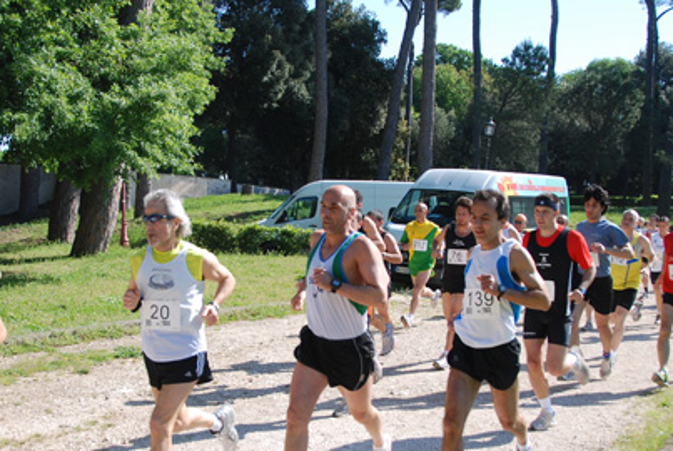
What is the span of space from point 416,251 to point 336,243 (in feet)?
20.1

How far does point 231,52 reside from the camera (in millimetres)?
39686

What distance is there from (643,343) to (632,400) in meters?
3.73

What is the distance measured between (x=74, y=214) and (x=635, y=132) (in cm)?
4179

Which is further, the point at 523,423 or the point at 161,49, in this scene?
the point at 161,49

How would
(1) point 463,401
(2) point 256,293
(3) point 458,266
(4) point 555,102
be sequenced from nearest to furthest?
(1) point 463,401 < (3) point 458,266 < (2) point 256,293 < (4) point 555,102

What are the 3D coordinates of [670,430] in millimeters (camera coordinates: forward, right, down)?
(6368, 2789, 1714)

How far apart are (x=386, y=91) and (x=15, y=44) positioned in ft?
107

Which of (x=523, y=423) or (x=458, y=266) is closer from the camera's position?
(x=523, y=423)

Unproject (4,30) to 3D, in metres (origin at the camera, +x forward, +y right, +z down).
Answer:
(13.44, -5.95, -3.48)

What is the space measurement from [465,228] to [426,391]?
1866 millimetres

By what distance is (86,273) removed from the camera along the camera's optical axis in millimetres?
15694

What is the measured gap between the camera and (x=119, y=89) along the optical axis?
50.6ft

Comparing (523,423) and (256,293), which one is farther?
(256,293)

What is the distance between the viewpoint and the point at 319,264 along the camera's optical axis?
460 cm

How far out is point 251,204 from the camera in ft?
121

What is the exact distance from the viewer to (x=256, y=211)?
3408cm

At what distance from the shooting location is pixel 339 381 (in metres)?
4.47

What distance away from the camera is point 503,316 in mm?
4765

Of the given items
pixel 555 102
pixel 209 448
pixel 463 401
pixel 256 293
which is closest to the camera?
pixel 463 401

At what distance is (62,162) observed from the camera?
1590 cm

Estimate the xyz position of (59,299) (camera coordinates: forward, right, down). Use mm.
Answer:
(12023, -4505, 1205)

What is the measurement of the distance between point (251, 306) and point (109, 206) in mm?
8476
